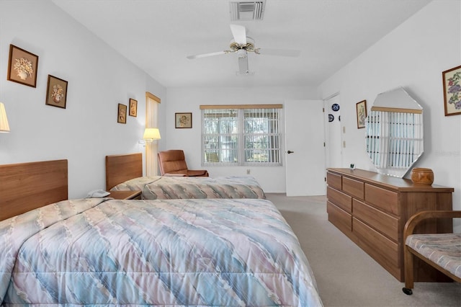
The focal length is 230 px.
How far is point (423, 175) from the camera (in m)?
2.090
